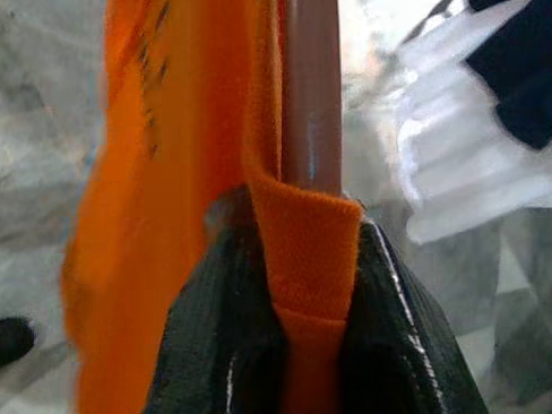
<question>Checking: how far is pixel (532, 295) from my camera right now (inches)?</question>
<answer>Somewhere near 42.2 inches.</answer>
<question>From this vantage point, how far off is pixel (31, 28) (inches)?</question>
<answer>Roughly 31.1 inches.</answer>
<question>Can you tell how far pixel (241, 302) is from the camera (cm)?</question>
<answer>6.1 centimetres, roughly.</answer>
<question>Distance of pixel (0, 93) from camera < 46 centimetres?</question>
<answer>no</answer>
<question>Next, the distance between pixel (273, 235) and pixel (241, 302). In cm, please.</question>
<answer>Approximately 1.0 centimetres.</answer>
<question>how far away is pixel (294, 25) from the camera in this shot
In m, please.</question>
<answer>0.080 metres from the camera.</answer>
